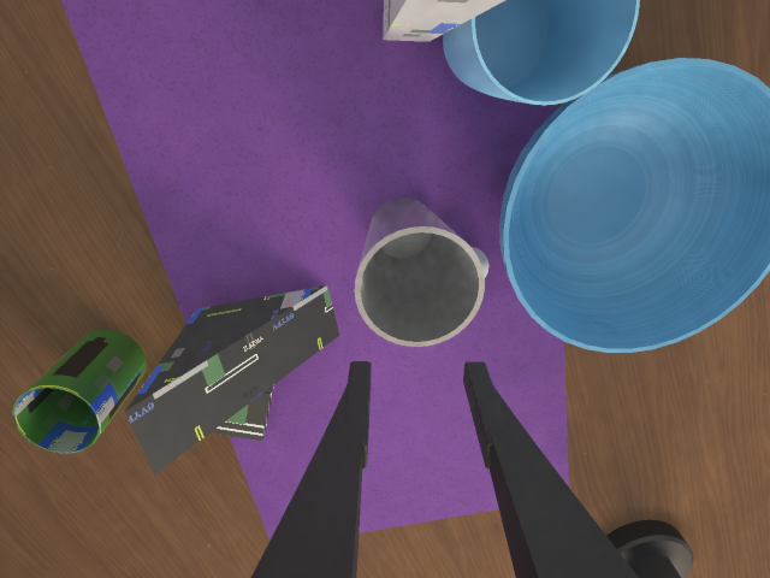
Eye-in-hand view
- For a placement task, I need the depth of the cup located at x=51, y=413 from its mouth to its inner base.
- Around 3 inches.
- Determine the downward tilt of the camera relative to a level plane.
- Around 67°.
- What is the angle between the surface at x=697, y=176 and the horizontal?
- Around 49°.
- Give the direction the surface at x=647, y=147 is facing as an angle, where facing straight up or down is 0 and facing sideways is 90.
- Around 16°.
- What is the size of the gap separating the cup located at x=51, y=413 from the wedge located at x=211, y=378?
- Around 2 inches.
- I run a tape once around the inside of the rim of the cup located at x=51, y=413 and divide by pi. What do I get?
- Around 2 inches.
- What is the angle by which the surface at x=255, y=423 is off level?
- Around 0°.
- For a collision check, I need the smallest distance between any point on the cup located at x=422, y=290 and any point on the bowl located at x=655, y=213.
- Around 1 inch.
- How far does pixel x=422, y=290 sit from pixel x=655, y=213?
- Around 7 inches.
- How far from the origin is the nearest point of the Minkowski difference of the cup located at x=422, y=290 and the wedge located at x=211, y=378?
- Around 2 inches.
